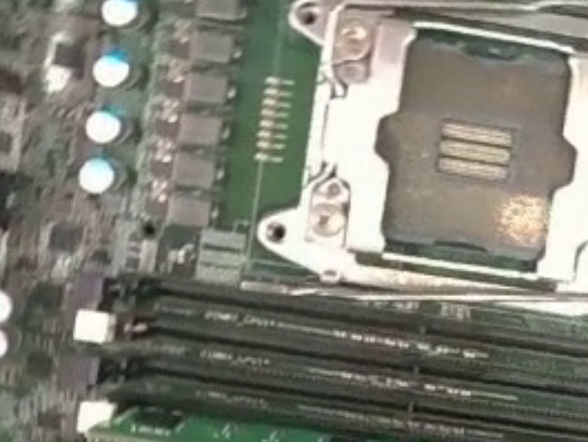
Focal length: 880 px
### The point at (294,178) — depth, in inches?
Roughly 9.0 in.

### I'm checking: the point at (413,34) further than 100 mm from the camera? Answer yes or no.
Yes

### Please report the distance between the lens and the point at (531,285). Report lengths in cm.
Maybe 22.0 cm.

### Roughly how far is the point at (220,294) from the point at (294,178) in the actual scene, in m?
The distance is about 0.035 m.

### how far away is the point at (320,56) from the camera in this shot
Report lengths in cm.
That's 22.8 cm.

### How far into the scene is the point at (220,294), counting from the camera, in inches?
Estimated at 9.0 in.

